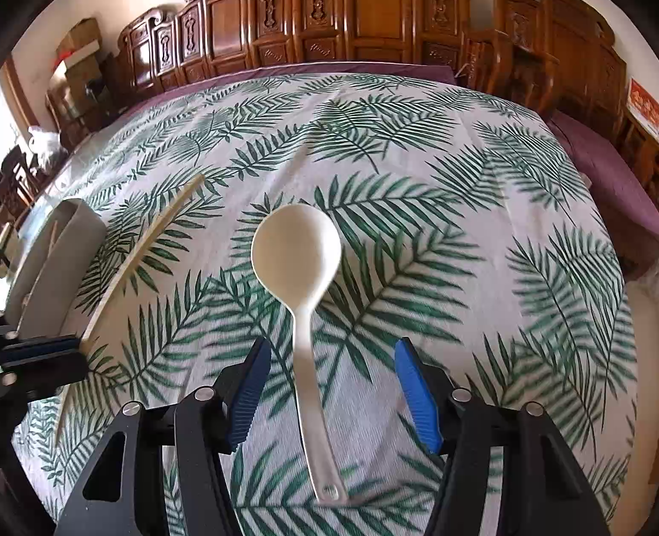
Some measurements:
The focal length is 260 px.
Tell me how far into the scene point (194,369) sits, measured from the camera.

13.8 cm

Tell me how far into the scene point (356,97) sits, measured from the camera.

31.5 cm

Tell me how far into the scene point (518,224) sits, measured from the camera.

17.3 cm

